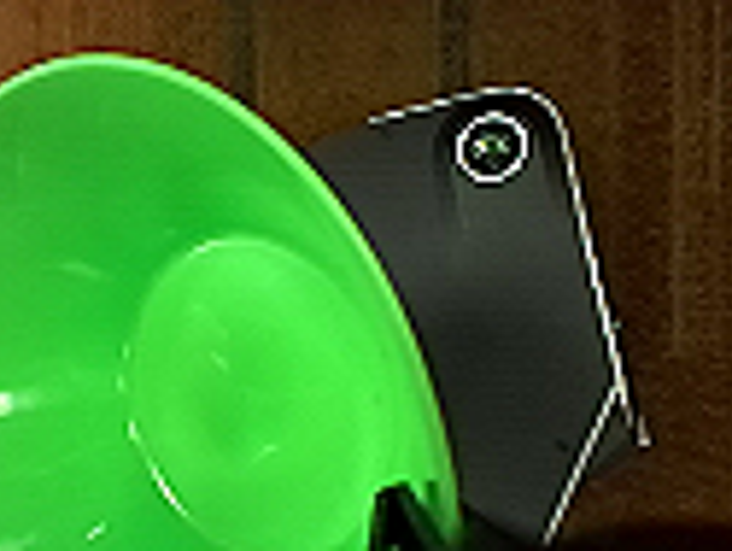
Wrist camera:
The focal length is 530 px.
How far does the point at (319, 213) lie from the point of view of this shot? (in cm)
=> Along the camera's viewing axis, the point at (319, 213) is 12.2 centimeters out.
What's the straight distance from the point at (559, 96) over to the point at (360, 79)? (in cm)
=> The point at (559, 96) and the point at (360, 79) sit about 27.7 centimeters from each other.
How far does the point at (149, 313) lie from the point of view of this shot? (in cm)
=> The picture puts the point at (149, 313) at a depth of 17.8 centimeters.
Which of the two, the point at (664, 348) or the point at (14, 419), is further from the camera?
=> In this photo, of the point at (664, 348) and the point at (14, 419), the more distant one is the point at (664, 348).
Tell me the distance from the camera to the point at (559, 96). (in cm)
=> The point at (559, 96) lies at roughly 68.8 centimeters from the camera.
Camera-wise, the point at (360, 79) or the point at (178, 378), which is closer?
=> Of the two, the point at (360, 79) and the point at (178, 378), the one nearest the camera is the point at (178, 378).
Give me the direct distance from the point at (319, 213) to the point at (664, 348). (in cm)
=> Taking depth into account, the point at (319, 213) and the point at (664, 348) are 67.7 centimeters apart.
what's the real distance the point at (178, 378) to the point at (14, 419)
(in cm)
=> Measured in 3D, the distance from the point at (178, 378) to the point at (14, 419) is 5.6 centimeters.
